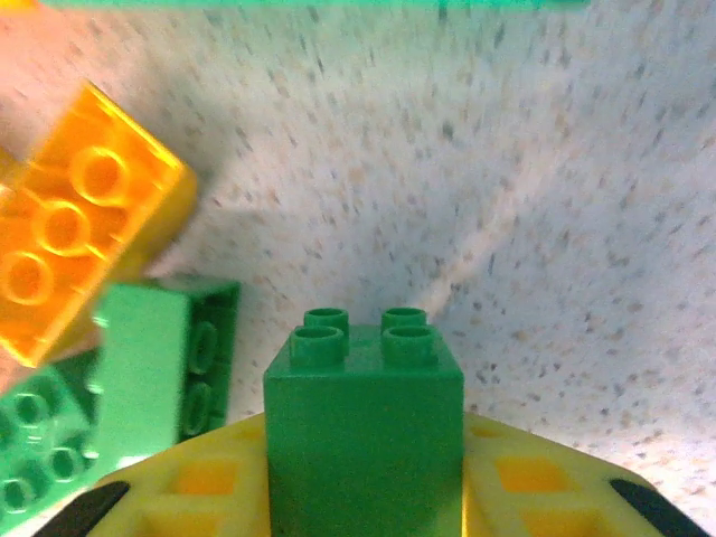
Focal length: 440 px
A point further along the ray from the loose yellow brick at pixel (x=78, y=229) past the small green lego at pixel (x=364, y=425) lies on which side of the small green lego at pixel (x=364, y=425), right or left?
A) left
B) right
B
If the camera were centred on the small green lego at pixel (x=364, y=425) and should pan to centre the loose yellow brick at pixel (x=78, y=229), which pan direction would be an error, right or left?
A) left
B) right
B
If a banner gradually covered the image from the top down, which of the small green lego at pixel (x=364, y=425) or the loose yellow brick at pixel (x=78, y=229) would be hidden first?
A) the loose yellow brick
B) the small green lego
A
